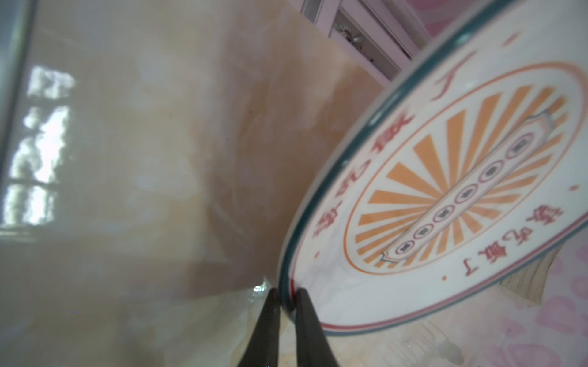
Q: i need the depth for the sunburst plate at (446, 190)
[inches] Leave out the unit.
A: 4.1
Q: Give me the range from the camera to the spot at (319, 83). [inches] Leave out the unit.
A: 3.5
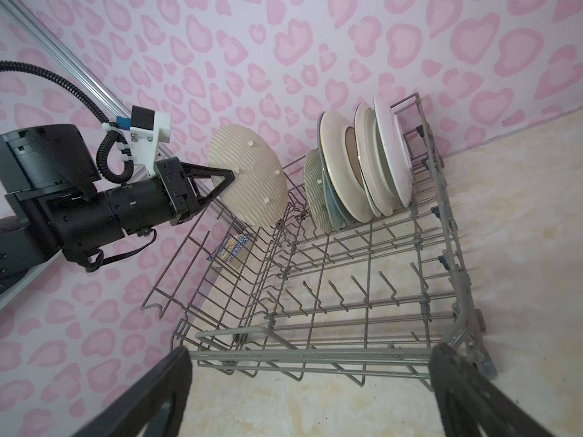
Q: i need the depth for the woven-look plate at (252, 177)
[inches] Leave out the unit.
A: 16.3
Q: Give me the range from the camera to the spot at (310, 49). [inches] Leave out the unit.
A: 21.0
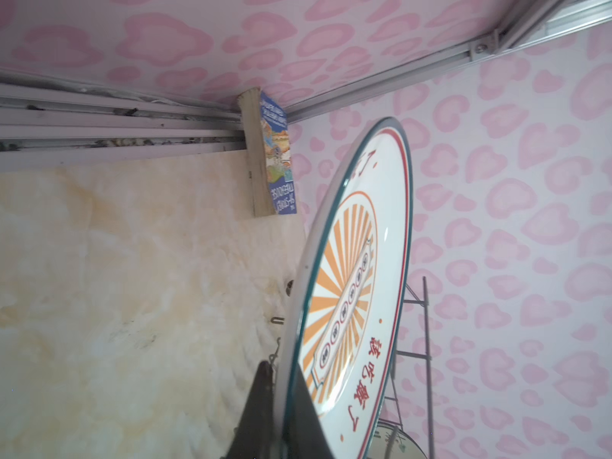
Q: i need the depth for the orange sunburst at (348, 297)
[inches] Leave out the unit.
A: 6.4
Q: Give me the range from the camera to the spot at (569, 59). [inches] Leave out the unit.
A: 17.5
